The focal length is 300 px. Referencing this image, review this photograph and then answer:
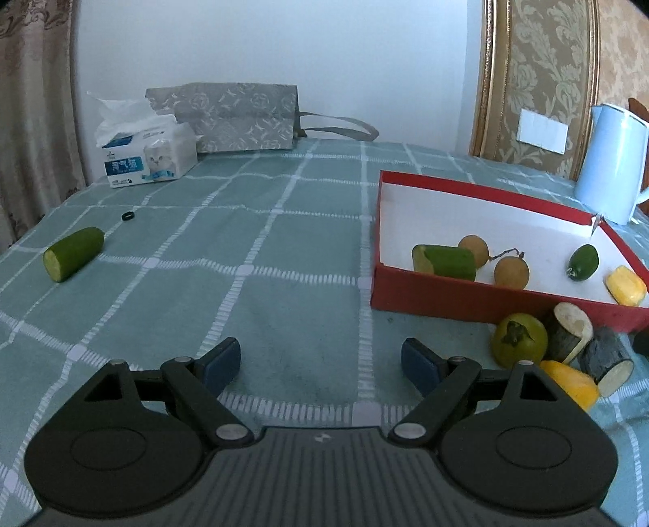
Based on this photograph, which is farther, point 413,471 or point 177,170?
point 177,170

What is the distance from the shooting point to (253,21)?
581 millimetres

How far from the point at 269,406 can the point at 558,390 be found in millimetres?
123

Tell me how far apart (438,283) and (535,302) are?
70 mm

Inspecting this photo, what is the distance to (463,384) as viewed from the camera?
0.261 ft

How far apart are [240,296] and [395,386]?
0.116m

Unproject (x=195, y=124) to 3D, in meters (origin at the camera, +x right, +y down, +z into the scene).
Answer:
(-0.221, -0.255, 0.454)

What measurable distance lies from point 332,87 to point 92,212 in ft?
2.088

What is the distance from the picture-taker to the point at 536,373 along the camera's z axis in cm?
7.6

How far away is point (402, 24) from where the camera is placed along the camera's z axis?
22.23 inches

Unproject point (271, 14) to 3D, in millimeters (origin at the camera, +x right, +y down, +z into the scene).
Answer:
(-130, -663, 569)

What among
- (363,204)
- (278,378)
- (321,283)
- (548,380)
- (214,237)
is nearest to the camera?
(548,380)

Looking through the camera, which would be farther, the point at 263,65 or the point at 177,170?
the point at 263,65

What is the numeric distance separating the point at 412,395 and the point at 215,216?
0.251 m

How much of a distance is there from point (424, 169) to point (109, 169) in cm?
50.4

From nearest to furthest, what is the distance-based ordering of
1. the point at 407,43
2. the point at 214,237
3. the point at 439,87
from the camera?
the point at 214,237 → the point at 407,43 → the point at 439,87

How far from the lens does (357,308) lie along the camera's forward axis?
0.642 ft

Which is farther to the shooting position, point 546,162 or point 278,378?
point 546,162

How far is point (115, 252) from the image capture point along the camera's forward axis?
241 millimetres

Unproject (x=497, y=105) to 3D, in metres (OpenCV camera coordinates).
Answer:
(0.428, -0.405, 0.571)

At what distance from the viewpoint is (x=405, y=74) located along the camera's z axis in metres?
0.645

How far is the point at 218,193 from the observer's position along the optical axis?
1.137ft

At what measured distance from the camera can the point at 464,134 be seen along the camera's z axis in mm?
675
